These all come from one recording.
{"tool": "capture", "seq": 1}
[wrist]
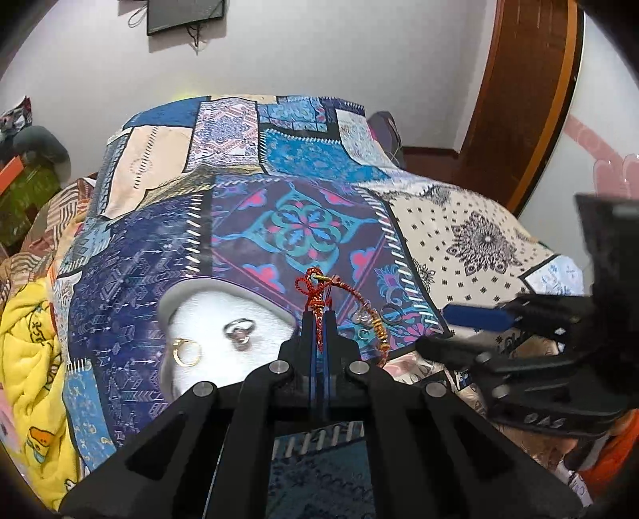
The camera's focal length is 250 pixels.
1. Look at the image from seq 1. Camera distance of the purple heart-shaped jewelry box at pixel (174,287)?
0.161 m.
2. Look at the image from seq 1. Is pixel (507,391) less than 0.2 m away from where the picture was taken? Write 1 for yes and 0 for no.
1
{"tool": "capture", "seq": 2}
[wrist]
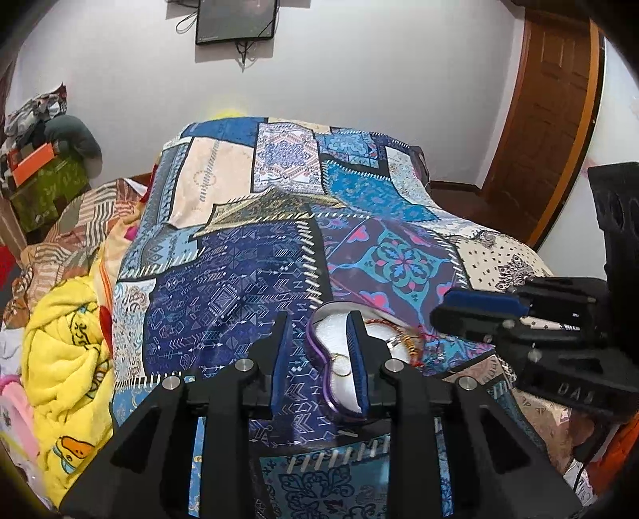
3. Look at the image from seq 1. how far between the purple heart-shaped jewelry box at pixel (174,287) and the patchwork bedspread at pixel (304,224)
0.136 m.
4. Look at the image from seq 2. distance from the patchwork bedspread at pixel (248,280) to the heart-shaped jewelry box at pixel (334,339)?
0.102 m.
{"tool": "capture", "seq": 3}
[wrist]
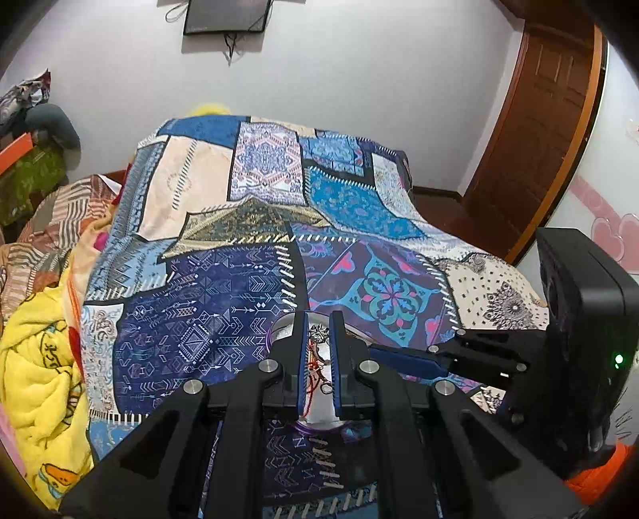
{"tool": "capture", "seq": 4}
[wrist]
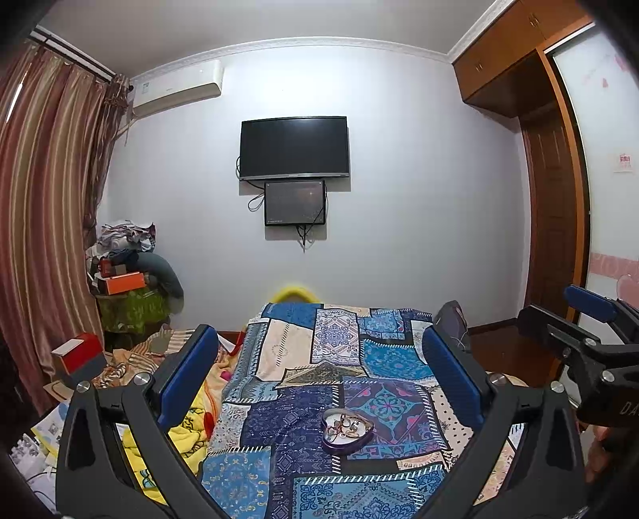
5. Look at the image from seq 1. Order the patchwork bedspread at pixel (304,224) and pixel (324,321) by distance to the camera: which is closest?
Pixel (324,321).
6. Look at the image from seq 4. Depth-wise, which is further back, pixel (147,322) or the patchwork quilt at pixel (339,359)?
Pixel (147,322).
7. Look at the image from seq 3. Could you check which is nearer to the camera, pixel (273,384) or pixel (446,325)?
Pixel (273,384).
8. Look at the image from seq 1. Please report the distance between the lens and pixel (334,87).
1.226 m.
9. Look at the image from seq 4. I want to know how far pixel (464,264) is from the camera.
1.727 m.
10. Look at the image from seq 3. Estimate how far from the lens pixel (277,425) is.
0.154 m.
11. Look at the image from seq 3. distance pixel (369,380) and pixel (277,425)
0.130 m.
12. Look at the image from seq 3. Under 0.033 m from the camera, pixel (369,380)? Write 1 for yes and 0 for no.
0
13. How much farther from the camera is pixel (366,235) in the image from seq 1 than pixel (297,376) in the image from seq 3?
0.174 m.
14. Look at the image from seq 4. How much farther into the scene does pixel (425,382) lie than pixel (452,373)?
0.473 m.
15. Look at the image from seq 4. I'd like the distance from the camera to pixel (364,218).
1.658 m.
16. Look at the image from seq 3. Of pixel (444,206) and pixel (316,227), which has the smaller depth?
Pixel (316,227).
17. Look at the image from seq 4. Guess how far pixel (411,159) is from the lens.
1.612 m.
